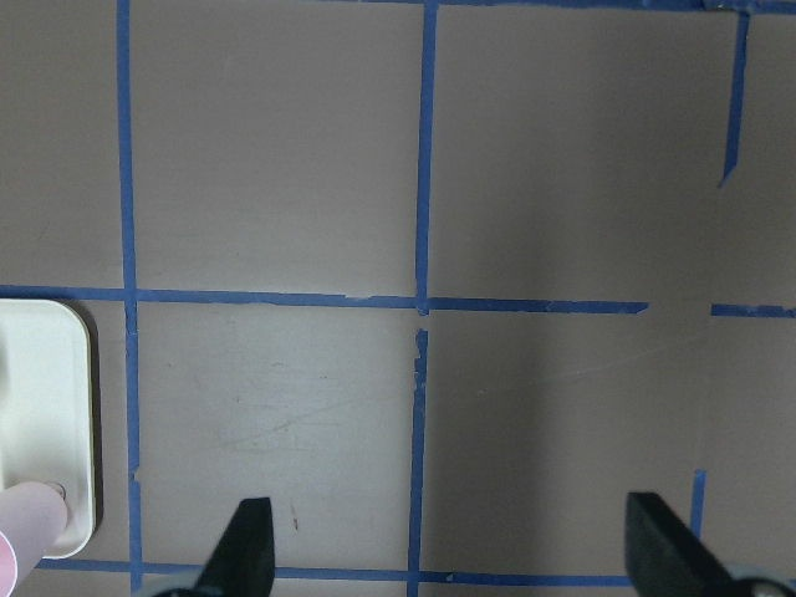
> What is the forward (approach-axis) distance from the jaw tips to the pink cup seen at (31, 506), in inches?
10.9 in.
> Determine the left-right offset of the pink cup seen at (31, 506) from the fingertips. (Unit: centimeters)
Left 30.7 cm.
